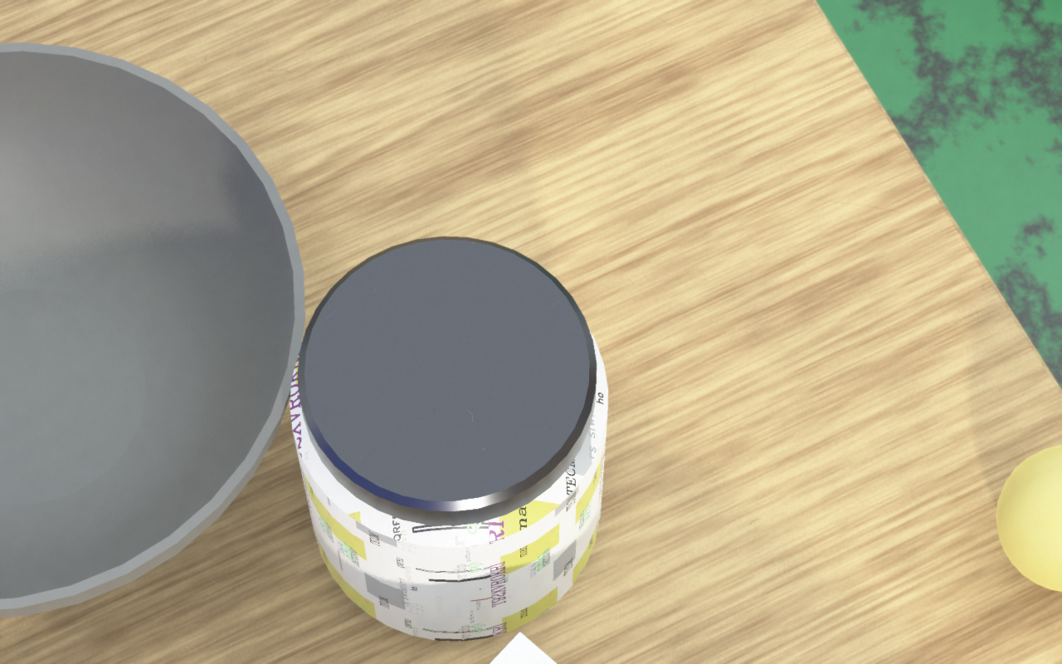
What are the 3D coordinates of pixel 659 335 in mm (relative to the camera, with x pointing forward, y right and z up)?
(835, 40, -1)

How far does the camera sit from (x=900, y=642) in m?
0.80

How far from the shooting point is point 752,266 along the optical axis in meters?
0.84

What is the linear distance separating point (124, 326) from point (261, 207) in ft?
0.22

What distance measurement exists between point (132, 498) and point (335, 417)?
122mm

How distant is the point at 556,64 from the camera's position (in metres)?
0.87

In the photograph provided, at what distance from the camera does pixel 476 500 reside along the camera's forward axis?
699 mm

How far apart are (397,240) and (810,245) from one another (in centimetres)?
12.9

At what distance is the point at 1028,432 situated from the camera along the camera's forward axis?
0.82m

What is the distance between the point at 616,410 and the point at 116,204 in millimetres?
167

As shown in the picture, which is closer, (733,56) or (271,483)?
(271,483)

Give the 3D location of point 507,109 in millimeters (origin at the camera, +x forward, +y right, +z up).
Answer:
(867, -8, 71)

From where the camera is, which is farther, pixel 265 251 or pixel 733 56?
pixel 733 56

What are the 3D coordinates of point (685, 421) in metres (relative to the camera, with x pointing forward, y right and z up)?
(0.823, 0.047, -0.027)

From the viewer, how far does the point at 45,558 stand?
31.20 inches

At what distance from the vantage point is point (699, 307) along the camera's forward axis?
83.9cm

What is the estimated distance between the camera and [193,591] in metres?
0.80

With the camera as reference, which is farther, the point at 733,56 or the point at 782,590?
the point at 733,56

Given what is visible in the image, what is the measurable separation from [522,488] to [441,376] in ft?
0.12

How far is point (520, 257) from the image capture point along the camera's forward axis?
727 millimetres

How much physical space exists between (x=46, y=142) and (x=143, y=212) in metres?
0.04
